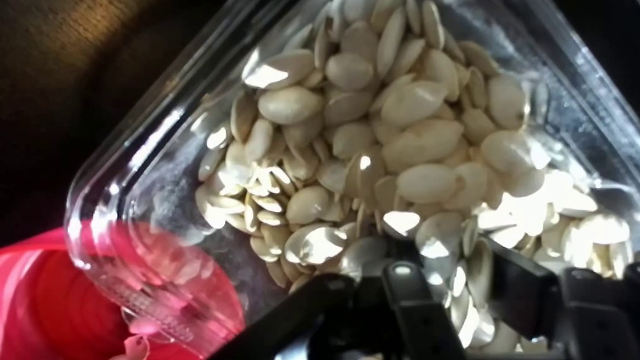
The seeds near <416, 144> sits 134mm from the camera.
Between pixel <151, 333> and pixel <366, 122>, the lens is nearest to pixel <366, 122>.
The range from the camera to pixel <316, 142> is 154mm.
The distance from the camera to pixel <337, 345> is 118mm.
From the viewpoint of this photo, pixel <192, 99> is 137mm away.
The actual distance between the seeds near <416, 144> and pixel <366, 122> is close to 20mm.
Pixel <471, 65> appears at a camera distance of 131mm.
The real-world distance between pixel <446, 261> and pixel <316, 142> is approximately 57mm.
